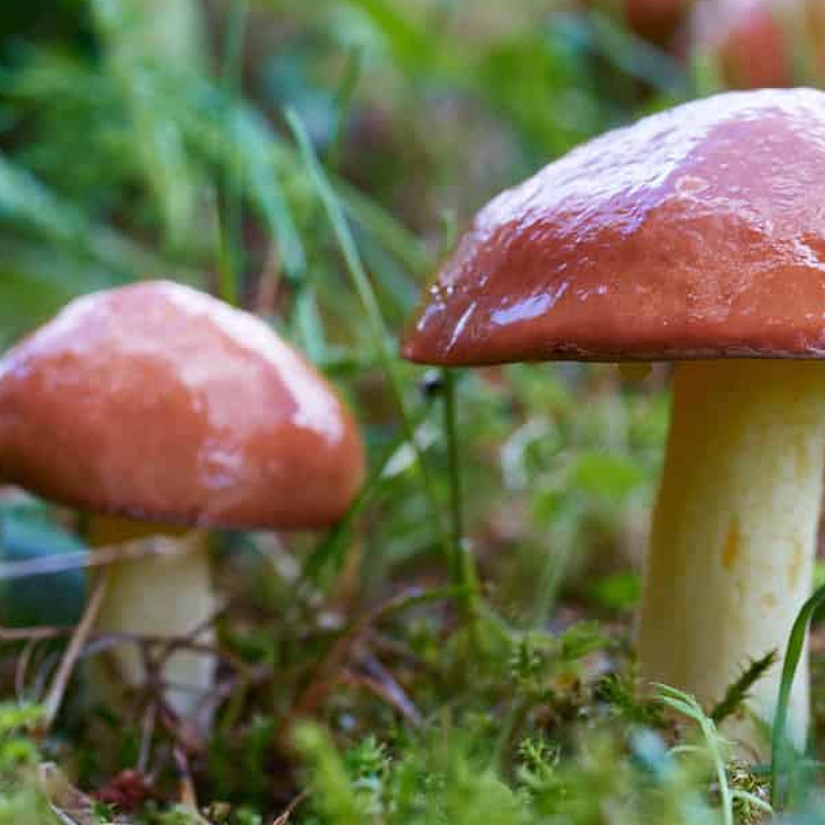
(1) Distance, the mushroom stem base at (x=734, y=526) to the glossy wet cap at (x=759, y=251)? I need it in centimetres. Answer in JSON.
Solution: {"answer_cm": 4.6}
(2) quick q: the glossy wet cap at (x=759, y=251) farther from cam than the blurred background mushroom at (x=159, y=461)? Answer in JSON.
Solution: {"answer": false}
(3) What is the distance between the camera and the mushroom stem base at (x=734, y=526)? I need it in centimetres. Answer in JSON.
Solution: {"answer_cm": 21.1}
